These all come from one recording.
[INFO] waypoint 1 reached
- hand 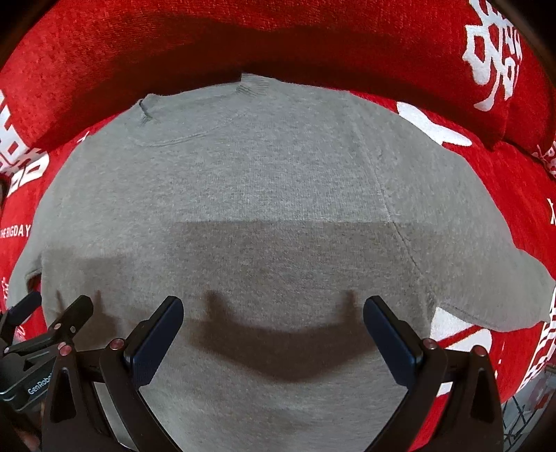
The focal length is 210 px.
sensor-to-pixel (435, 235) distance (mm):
151
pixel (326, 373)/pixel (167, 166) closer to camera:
pixel (326, 373)
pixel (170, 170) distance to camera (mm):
169
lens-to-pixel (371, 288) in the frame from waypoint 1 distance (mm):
146
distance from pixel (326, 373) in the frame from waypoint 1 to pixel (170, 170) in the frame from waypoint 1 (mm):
212
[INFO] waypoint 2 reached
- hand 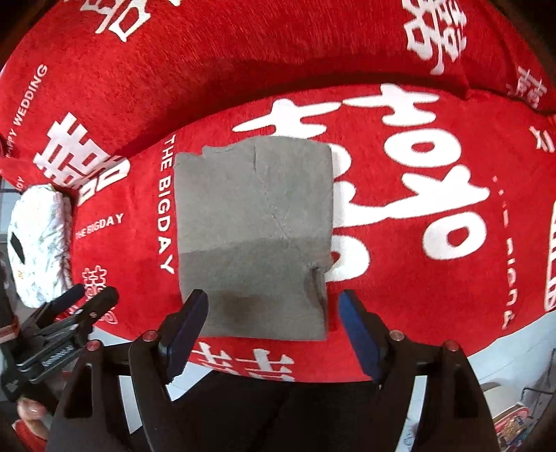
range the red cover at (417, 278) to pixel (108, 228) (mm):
700
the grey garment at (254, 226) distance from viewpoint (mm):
262
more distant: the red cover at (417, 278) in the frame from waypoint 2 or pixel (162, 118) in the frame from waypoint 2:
pixel (162, 118) in the frame from waypoint 2
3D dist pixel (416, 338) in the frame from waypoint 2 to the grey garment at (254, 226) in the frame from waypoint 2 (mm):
281
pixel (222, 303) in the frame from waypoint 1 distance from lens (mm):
148
